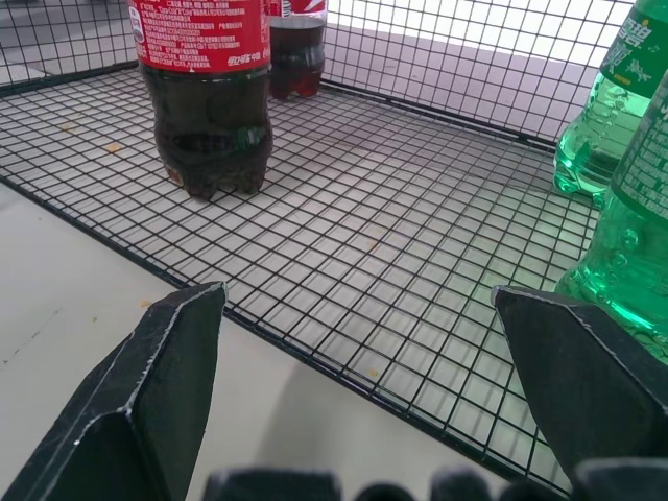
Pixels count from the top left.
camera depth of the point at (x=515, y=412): 141 millimetres
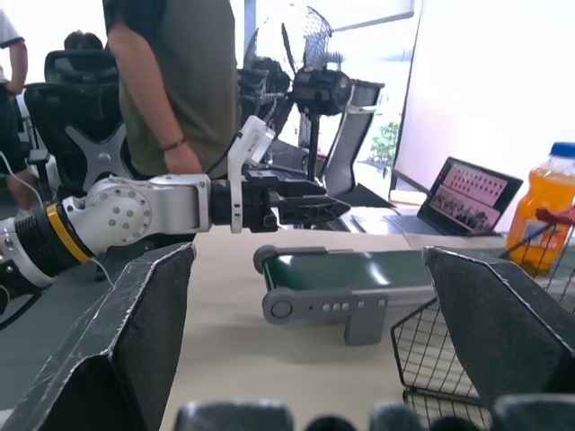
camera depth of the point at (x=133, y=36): 853 millimetres
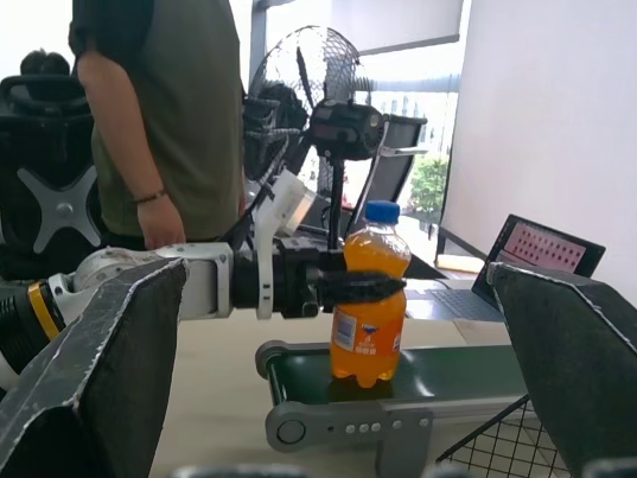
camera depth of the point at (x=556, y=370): 81 millimetres
